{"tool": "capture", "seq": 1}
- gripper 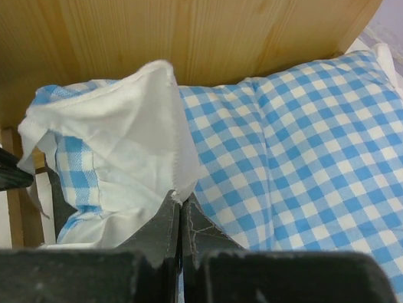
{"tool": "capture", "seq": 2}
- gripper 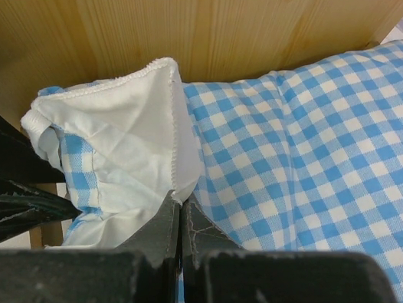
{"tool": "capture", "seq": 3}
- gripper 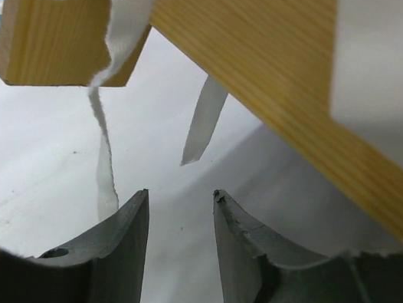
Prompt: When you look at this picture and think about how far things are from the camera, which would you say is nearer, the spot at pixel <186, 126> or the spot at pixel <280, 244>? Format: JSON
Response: {"result": "spot at pixel <280, 244>"}

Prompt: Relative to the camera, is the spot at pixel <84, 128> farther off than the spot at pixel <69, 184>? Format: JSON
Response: {"result": true}

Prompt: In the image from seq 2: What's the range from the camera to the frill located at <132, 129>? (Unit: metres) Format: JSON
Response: {"result_m": 0.136}

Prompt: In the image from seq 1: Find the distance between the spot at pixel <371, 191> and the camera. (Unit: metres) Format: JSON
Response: {"result_m": 0.238}

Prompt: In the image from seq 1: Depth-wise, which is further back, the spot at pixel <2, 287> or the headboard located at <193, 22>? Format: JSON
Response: {"result": "headboard located at <193, 22>"}

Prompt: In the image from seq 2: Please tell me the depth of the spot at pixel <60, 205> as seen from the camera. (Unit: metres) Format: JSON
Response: {"result_m": 0.196}

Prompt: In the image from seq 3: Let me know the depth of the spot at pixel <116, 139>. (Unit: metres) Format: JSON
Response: {"result_m": 0.279}

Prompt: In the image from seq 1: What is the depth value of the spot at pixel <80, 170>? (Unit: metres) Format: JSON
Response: {"result_m": 0.162}

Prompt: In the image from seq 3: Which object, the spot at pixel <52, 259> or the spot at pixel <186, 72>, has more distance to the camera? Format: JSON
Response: {"result": "spot at pixel <186, 72>"}

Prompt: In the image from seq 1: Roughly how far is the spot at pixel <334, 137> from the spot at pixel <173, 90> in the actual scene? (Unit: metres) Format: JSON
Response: {"result_m": 0.178}

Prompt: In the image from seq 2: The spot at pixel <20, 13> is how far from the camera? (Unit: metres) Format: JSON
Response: {"result_m": 0.168}

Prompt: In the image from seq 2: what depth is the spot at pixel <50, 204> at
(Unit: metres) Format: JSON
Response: {"result_m": 0.189}

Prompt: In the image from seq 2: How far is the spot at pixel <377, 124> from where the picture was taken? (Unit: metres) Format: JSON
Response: {"result_m": 0.239}

